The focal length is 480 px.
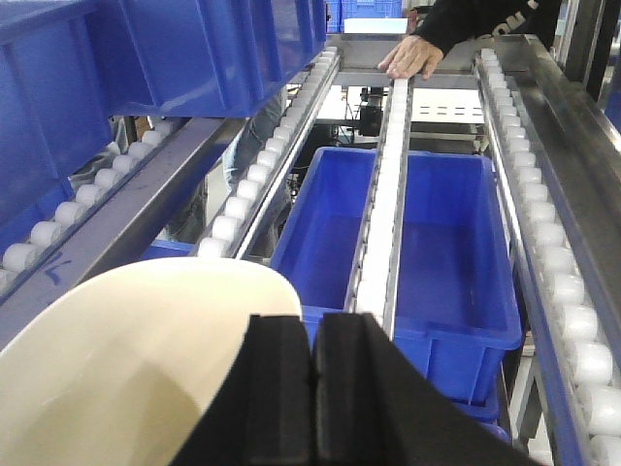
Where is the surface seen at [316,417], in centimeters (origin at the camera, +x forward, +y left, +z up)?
(8.2, -0.1, -3.4)

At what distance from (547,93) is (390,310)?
21.30 inches

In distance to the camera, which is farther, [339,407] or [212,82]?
[212,82]

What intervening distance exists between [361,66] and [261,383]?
1.001m

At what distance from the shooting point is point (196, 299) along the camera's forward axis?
0.853 feet

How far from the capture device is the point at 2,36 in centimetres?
42.3

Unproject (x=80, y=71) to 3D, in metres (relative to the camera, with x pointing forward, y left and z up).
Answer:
(0.533, 0.254, 0.161)

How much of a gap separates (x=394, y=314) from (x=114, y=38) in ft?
1.475

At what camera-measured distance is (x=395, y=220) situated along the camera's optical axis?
1.548 ft

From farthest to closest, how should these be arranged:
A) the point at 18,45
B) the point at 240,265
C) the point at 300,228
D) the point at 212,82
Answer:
the point at 300,228, the point at 212,82, the point at 18,45, the point at 240,265

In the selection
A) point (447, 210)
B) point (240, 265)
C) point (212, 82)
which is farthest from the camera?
point (447, 210)

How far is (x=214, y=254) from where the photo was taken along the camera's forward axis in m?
0.431

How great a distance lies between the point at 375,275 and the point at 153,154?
34.3 cm

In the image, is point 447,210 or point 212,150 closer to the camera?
point 212,150

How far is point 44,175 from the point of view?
0.494 metres

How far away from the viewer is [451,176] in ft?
3.448

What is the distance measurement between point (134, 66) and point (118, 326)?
41.8 centimetres

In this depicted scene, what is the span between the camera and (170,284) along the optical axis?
257mm

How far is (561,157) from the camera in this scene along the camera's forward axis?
571mm

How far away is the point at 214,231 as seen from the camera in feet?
1.519

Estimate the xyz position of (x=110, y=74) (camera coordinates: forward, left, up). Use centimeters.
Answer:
(58.9, 24.4, 17.4)

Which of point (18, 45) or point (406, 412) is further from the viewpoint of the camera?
point (18, 45)

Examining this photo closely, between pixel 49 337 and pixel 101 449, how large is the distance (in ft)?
0.217
